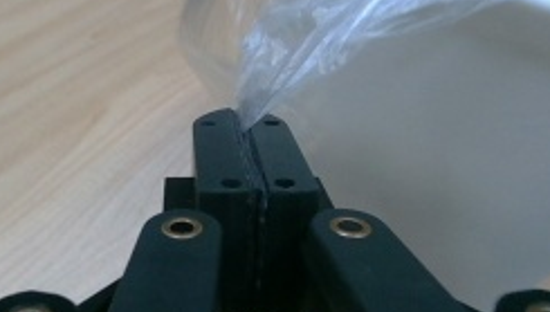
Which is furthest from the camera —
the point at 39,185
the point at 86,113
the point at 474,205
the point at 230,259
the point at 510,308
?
the point at 86,113

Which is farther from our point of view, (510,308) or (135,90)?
(135,90)

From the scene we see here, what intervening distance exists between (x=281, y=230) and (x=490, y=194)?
0.195 ft

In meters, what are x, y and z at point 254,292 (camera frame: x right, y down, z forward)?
(-0.004, 0.025, 0.090)

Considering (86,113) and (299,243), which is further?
(86,113)

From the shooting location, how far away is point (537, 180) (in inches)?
4.20

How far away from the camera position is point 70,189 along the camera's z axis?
238 millimetres

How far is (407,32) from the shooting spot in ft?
0.313

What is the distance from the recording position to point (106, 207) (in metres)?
0.234

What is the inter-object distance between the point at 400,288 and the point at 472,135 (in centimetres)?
5.2

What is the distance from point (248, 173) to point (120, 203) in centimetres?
16.4

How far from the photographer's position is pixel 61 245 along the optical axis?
8.58 inches

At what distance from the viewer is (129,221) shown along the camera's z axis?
0.231 metres

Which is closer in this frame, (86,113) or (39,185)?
(39,185)

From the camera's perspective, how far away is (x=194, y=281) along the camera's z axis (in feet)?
0.210

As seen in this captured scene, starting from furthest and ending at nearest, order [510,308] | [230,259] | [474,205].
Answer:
[474,205] > [230,259] > [510,308]

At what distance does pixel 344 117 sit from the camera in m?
0.133

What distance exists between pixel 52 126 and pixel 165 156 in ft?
0.230

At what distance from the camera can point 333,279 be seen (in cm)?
7.0

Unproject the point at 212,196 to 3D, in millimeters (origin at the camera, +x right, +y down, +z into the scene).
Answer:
(-11, 7, 83)

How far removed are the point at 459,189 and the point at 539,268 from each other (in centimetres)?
3.2

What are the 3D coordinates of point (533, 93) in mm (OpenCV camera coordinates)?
(44, -11, 92)

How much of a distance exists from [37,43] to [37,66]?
26 millimetres
